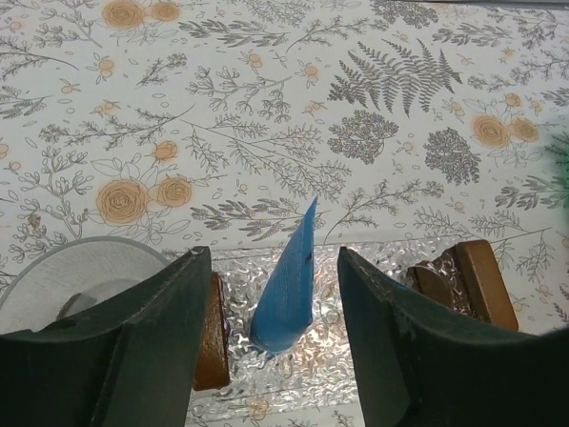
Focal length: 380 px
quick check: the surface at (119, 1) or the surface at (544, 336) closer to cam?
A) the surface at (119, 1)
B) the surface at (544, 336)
B)
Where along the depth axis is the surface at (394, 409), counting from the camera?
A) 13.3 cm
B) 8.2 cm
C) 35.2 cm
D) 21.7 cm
B)
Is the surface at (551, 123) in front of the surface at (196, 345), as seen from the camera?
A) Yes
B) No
B)
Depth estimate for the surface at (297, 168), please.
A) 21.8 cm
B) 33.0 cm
B)
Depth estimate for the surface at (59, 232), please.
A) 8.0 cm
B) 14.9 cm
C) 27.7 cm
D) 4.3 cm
C)
